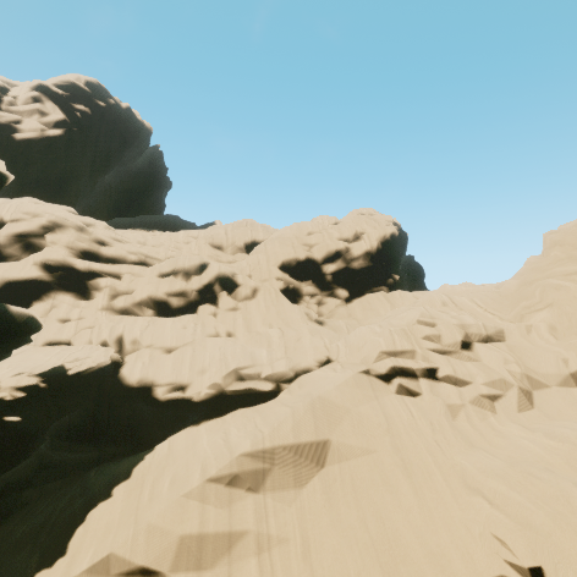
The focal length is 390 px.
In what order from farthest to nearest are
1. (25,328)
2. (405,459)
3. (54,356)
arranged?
(54,356) → (405,459) → (25,328)

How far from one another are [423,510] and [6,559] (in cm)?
1708

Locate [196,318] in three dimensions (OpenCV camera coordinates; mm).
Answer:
(-6576, 2019, 28455)

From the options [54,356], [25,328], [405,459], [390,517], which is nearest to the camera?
[25,328]

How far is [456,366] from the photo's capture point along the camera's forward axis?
62.6 feet

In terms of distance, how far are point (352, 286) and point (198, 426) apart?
1822 centimetres

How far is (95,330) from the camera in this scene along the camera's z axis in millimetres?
26567

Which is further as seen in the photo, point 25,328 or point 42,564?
point 42,564

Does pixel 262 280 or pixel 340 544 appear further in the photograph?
pixel 262 280

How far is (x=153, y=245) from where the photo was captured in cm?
3925

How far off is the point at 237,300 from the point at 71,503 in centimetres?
1531

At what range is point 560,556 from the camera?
11212 mm

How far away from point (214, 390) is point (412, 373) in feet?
33.8

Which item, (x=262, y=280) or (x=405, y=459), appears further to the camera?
(x=262, y=280)

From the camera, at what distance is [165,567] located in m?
14.4

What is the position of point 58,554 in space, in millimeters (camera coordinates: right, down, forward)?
(-9026, 10316, 16699)

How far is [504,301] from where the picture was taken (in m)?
24.5

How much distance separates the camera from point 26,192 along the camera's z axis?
4636cm

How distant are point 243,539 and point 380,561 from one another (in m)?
4.80

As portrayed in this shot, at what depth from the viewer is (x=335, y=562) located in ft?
47.4

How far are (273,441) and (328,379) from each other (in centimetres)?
409

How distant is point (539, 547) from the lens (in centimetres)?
1166

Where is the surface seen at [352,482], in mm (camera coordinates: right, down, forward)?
(2517, 7449, 16078)
